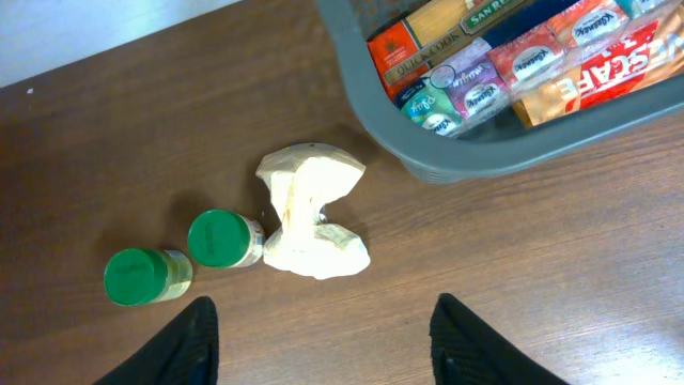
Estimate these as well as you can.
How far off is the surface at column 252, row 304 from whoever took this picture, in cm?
45.6 cm
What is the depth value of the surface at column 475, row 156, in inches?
6.9 in
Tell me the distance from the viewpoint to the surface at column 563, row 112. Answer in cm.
37.5 cm
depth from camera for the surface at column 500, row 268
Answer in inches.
16.5 in
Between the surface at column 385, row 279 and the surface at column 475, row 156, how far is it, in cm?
29.2 cm
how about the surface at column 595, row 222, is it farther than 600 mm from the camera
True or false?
false
